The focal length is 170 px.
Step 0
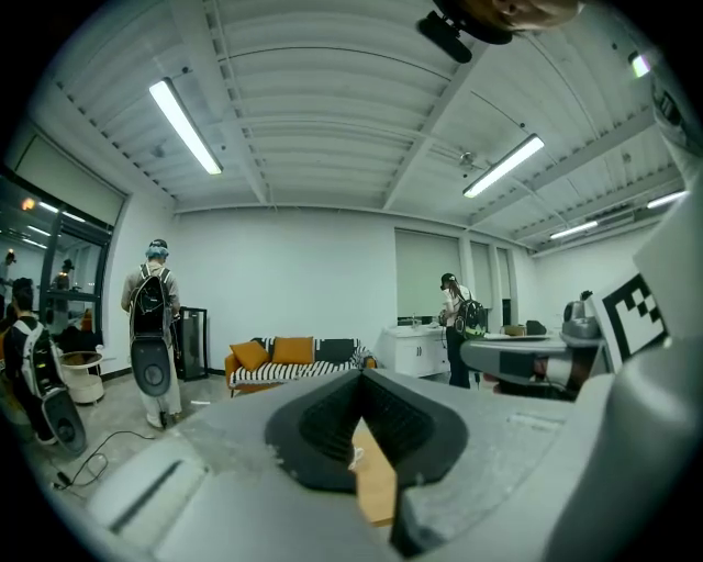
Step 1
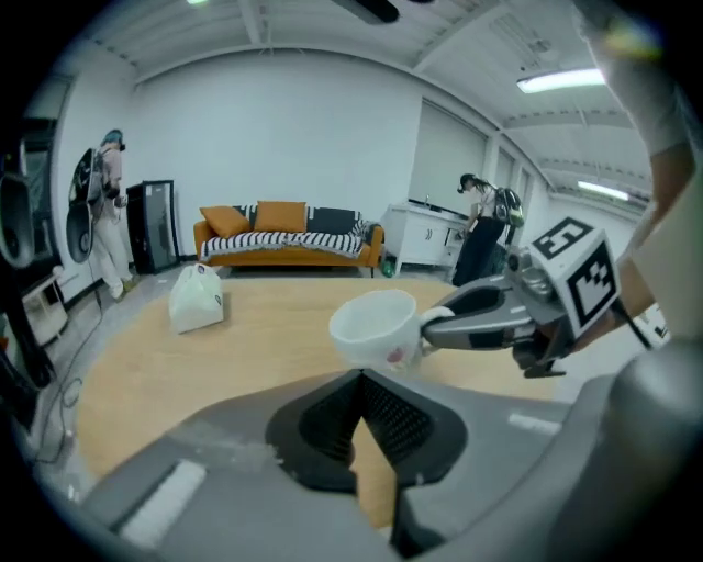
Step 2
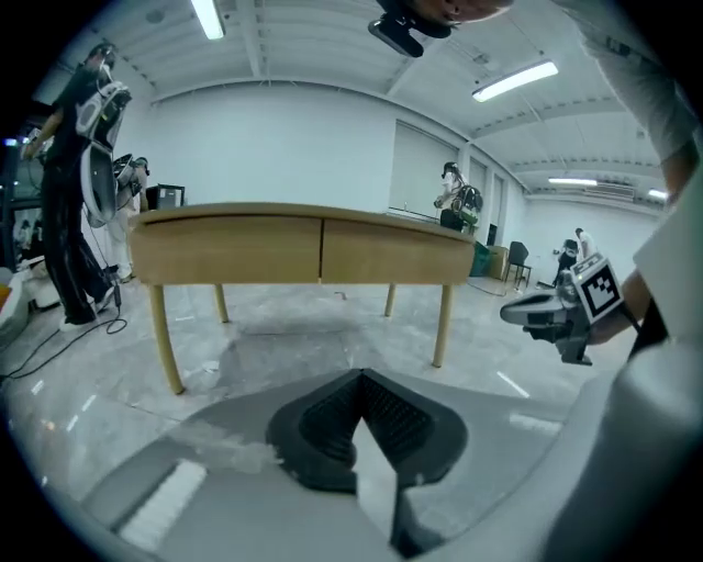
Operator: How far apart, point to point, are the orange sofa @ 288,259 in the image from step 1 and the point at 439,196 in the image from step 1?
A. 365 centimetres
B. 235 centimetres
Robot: B
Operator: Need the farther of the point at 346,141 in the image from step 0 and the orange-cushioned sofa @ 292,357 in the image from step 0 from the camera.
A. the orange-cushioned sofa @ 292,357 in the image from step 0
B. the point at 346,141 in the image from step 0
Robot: A
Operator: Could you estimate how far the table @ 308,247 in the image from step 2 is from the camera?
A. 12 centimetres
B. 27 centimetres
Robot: B
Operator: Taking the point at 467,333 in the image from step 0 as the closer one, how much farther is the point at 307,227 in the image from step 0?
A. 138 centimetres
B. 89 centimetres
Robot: B
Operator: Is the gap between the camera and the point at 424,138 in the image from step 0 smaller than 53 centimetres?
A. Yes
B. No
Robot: B
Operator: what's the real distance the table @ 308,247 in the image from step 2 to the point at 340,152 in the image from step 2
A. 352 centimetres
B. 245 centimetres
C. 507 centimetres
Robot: B
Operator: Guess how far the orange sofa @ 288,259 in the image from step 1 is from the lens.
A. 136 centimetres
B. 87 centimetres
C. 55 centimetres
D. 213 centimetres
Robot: A
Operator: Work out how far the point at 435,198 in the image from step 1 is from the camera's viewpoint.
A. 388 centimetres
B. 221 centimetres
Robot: B
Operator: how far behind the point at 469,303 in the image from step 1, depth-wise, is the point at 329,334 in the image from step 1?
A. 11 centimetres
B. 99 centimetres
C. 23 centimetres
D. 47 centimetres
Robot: A
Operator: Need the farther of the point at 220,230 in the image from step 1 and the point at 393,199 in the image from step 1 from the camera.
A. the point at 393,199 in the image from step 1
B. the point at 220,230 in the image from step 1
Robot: A
